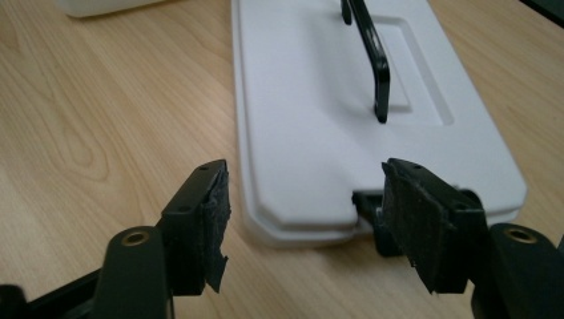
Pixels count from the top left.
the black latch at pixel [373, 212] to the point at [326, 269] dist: 45 mm
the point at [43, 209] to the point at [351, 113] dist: 181 mm
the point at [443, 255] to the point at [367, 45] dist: 132 mm
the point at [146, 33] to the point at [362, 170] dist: 191 mm
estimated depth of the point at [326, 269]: 163 mm
